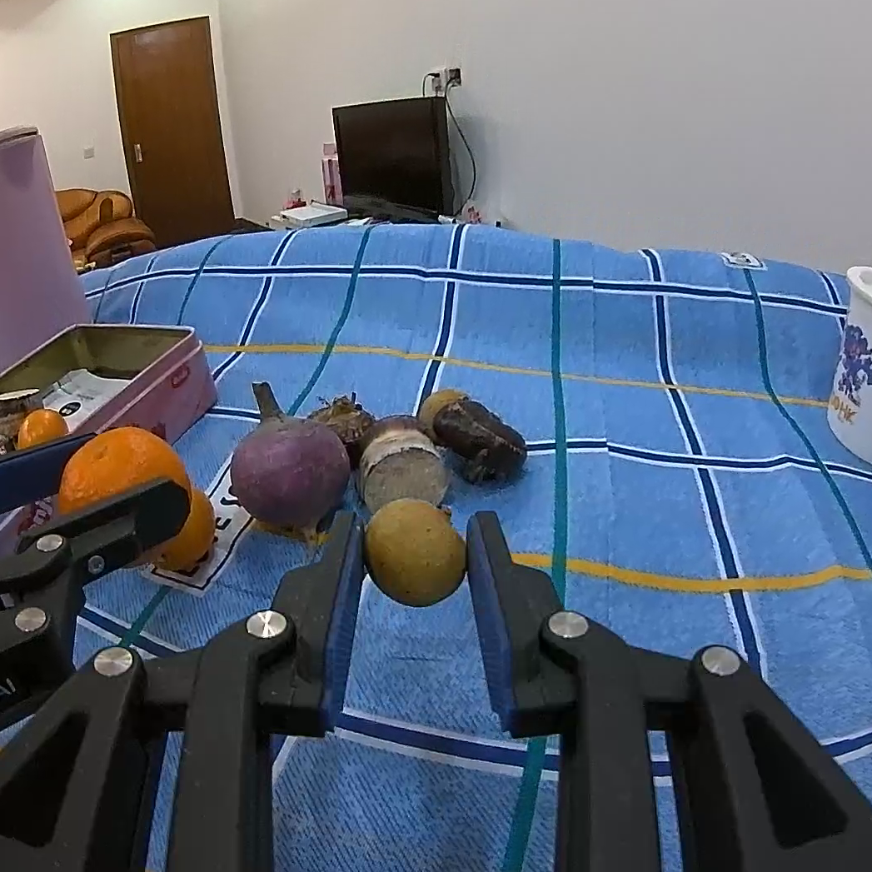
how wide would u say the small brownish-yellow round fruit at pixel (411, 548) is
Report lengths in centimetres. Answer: 2.2
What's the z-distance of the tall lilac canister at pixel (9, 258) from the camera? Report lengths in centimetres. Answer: 32.9
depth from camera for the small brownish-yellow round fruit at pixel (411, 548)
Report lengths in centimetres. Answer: 11.0
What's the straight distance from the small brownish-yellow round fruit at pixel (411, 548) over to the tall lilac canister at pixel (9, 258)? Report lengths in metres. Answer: 0.438
